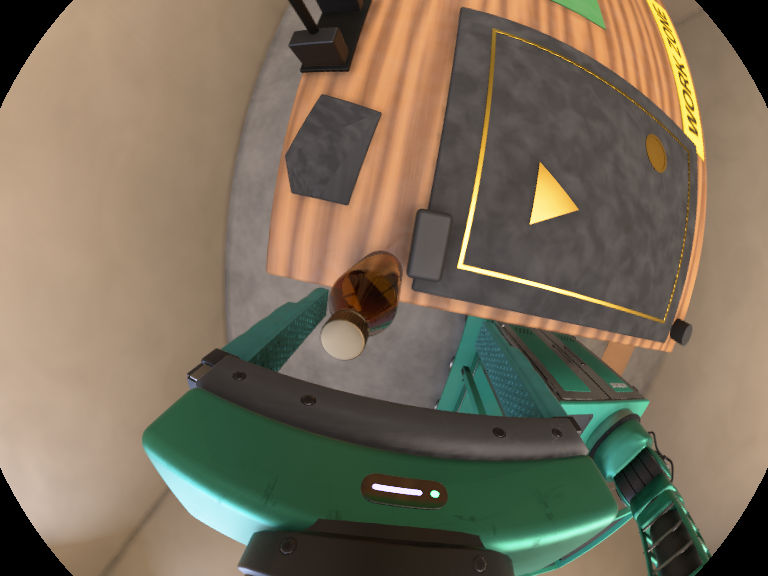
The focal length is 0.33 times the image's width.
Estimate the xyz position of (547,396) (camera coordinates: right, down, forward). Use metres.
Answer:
(0.081, 0.054, 0.101)

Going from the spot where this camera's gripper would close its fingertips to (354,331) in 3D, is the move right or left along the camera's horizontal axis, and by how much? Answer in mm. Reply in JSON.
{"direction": "left", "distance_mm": 36}

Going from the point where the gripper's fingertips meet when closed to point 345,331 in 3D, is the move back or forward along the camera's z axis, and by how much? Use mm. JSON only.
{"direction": "back", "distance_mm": 40}

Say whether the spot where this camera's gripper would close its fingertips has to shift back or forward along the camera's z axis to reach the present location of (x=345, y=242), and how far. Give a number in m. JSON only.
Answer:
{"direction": "forward", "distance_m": 0.186}

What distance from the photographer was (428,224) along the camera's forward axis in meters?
0.336

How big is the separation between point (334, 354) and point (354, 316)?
0.030m

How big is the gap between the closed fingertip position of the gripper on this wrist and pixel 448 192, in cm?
22.9

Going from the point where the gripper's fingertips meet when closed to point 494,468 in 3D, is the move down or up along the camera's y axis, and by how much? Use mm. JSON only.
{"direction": "down", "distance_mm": 21}

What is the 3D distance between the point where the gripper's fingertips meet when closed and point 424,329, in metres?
1.042

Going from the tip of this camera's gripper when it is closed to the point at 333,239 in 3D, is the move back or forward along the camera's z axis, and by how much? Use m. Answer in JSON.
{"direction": "forward", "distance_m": 0.187}

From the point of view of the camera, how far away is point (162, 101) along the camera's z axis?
1.635 feet

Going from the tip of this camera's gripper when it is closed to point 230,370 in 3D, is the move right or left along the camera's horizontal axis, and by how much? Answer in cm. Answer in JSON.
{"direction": "left", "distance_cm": 6.6}

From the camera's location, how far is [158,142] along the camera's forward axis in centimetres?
57.3

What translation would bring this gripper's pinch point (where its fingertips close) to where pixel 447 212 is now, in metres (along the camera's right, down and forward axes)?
(0.076, -0.135, 0.147)

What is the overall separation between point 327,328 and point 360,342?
2.4 centimetres

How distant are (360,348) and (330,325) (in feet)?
0.083

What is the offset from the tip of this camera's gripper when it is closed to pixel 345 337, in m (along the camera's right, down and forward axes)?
(-0.042, 0.008, -0.039)

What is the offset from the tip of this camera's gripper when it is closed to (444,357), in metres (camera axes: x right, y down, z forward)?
(0.292, 0.329, 1.040)

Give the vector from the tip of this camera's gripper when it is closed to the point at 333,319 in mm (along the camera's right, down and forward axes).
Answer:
(-50, -5, -41)

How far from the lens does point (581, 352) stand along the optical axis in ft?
2.268
